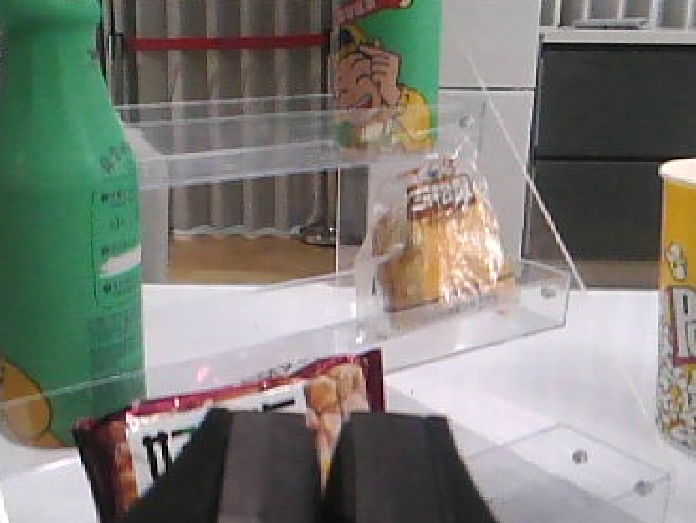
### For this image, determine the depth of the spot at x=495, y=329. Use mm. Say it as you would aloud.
five hundred twenty-six millimetres

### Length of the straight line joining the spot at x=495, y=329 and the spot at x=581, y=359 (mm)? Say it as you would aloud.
two hundred seventy-seven millimetres

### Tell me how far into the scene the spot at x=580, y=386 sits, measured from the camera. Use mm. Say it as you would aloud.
seven hundred nineteen millimetres

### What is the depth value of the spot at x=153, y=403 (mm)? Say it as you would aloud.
three hundred sixty-three millimetres

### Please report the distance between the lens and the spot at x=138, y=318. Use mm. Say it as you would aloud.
three hundred ninety-seven millimetres

